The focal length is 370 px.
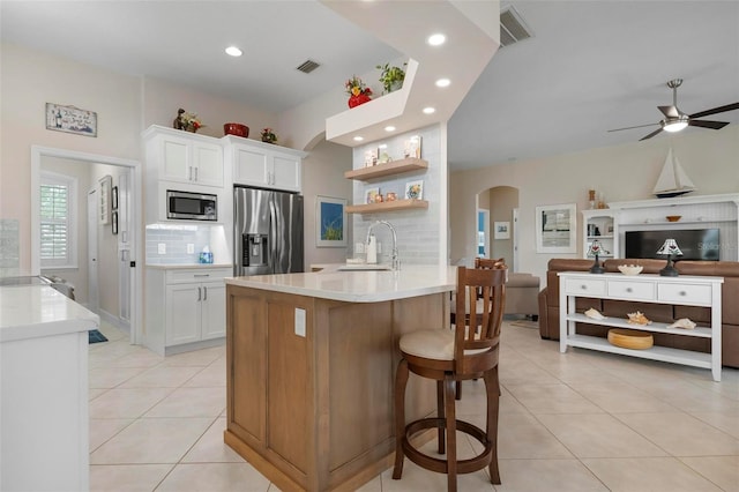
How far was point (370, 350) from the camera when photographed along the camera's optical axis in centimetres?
180

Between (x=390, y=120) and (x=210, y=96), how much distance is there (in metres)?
2.62

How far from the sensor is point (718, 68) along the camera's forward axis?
156 inches

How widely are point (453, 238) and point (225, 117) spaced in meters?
6.16

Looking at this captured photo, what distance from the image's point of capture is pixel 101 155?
3959 millimetres

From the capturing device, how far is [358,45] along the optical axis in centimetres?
356

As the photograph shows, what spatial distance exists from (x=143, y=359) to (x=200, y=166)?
2120mm

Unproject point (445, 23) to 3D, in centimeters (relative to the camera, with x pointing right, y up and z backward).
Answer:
(40, 118, -199)

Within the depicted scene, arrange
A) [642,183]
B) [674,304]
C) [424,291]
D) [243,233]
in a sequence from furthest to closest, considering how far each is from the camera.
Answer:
[642,183], [243,233], [674,304], [424,291]

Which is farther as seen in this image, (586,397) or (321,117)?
(321,117)

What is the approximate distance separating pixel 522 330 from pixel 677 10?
11.6 ft

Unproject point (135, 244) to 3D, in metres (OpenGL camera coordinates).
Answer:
(-2.64, 0.02, -4.21)

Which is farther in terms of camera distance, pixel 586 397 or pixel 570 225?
pixel 570 225

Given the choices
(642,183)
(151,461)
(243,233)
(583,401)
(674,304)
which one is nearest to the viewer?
(151,461)

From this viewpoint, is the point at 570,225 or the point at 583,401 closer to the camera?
the point at 583,401

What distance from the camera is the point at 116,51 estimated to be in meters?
3.66

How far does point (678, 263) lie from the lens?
11.3 feet

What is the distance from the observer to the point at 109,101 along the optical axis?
4.05 metres

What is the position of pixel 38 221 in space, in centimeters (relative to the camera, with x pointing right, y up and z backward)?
(-320, 24, -361)

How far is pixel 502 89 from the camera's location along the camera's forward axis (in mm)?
4453

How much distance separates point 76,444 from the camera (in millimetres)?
888

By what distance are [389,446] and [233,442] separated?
33.2 inches

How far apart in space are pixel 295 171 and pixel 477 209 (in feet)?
17.7
